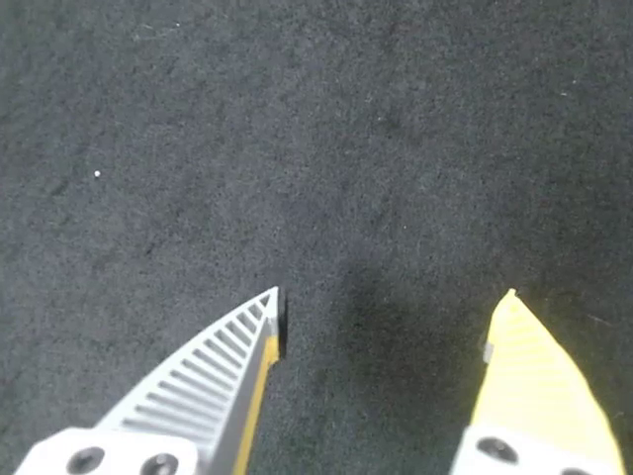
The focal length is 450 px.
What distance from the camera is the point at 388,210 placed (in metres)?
0.164

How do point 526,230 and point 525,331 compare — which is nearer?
point 525,331

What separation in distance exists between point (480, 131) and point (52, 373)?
178 millimetres

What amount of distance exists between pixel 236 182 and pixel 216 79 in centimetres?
4.0

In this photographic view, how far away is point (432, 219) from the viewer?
0.163 metres

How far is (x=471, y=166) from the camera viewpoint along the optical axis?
6.46 inches

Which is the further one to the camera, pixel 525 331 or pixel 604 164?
pixel 604 164

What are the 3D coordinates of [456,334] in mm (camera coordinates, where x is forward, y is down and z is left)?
(159, 36, -53)

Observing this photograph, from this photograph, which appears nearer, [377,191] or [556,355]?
[556,355]

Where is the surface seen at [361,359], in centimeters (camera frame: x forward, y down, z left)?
(15.9, 4.5, -2.0)

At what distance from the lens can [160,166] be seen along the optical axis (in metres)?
0.168

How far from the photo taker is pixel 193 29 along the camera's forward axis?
0.564 ft

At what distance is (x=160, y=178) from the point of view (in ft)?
0.549

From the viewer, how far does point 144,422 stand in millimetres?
82

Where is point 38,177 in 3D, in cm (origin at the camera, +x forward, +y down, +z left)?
(16.8, -2.0, 10.0)

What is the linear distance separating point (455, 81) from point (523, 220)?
0.185ft

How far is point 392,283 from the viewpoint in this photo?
16.1 cm

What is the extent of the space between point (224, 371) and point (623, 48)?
18.2 centimetres

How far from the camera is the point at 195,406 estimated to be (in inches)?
3.39

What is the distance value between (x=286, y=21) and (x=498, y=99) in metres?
0.084

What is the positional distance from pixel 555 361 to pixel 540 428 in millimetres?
22
